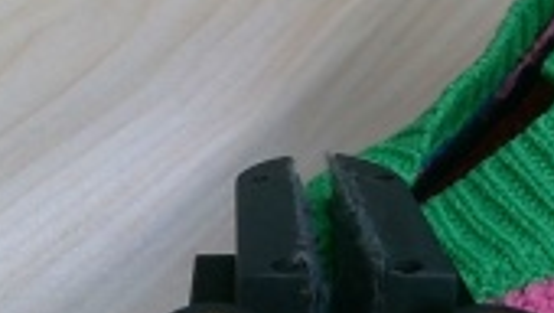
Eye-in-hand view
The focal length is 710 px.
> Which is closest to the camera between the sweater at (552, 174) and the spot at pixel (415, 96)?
sweater at (552, 174)
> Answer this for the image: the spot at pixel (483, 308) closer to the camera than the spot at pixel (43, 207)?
yes
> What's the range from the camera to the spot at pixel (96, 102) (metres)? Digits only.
0.217
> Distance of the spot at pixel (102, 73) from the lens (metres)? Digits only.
0.224
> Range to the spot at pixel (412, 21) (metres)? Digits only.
0.279
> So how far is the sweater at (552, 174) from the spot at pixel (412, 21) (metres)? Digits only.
0.181
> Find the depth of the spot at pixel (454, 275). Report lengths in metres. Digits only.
0.075
